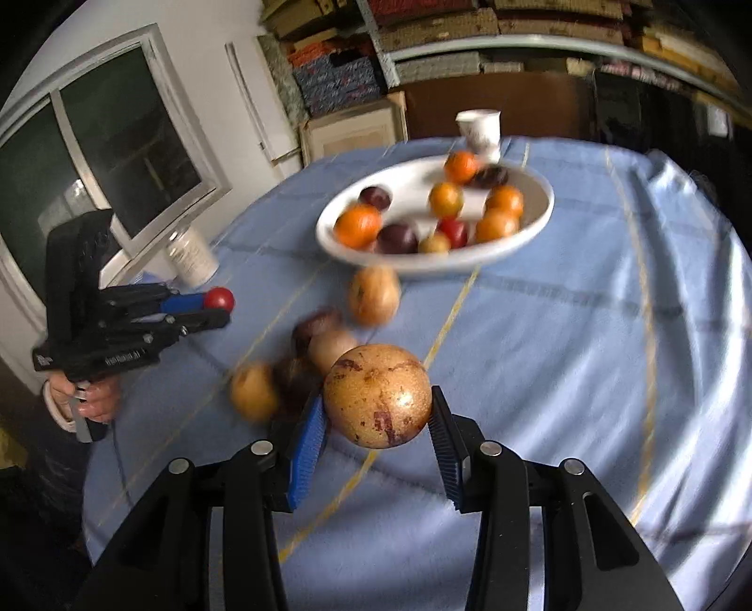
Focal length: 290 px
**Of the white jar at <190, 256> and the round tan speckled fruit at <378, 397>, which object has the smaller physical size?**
round tan speckled fruit

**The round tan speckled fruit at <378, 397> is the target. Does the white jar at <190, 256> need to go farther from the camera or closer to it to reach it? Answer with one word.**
closer

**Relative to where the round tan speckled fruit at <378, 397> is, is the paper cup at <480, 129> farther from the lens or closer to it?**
farther

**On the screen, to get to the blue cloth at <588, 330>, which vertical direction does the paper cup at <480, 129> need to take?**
down

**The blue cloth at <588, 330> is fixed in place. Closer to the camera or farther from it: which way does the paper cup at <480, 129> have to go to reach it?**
closer

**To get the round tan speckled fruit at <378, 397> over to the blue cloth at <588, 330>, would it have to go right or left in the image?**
right

